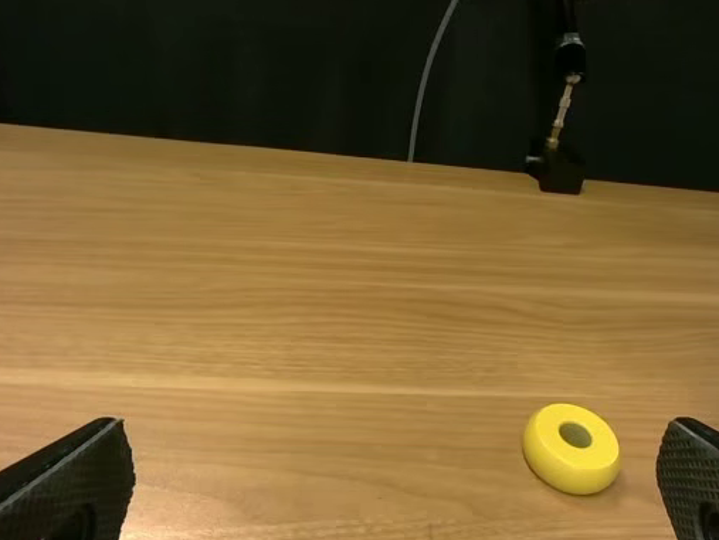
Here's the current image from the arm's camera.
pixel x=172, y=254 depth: 16.1 inches
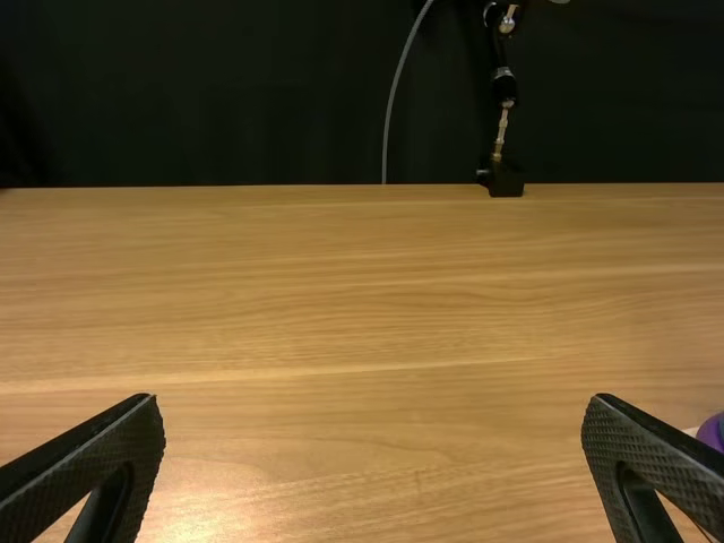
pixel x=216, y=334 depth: 13.5 inches
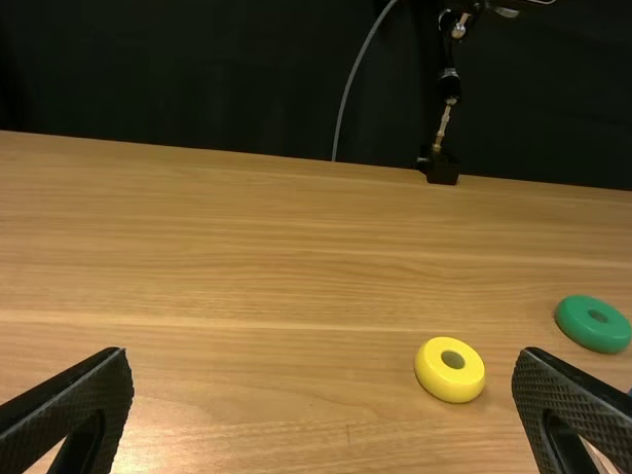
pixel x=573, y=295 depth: 14.5 inches
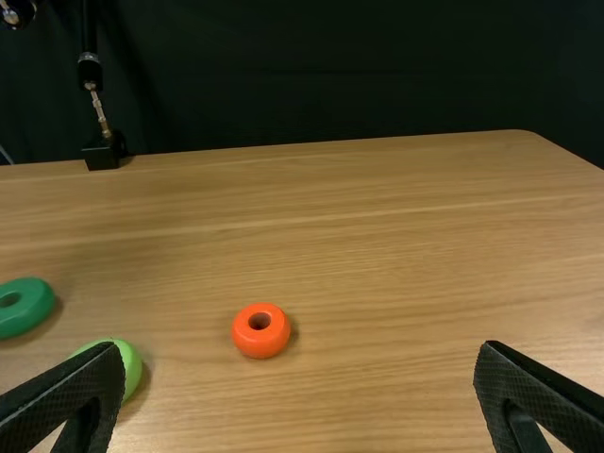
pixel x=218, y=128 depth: 26.3 inches
